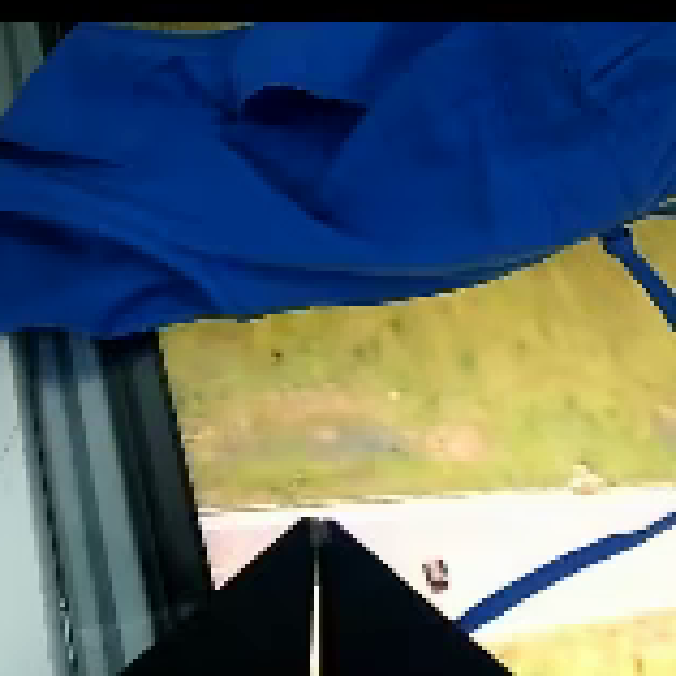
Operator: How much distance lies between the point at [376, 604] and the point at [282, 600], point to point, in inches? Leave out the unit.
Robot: 0.7
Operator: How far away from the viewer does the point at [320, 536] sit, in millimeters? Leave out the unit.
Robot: 157
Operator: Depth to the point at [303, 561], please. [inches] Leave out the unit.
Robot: 5.8
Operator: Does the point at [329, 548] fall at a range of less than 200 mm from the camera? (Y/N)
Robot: Y
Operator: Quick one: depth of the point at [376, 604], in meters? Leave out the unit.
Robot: 0.125
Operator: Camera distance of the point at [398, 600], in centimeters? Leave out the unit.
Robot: 12.7
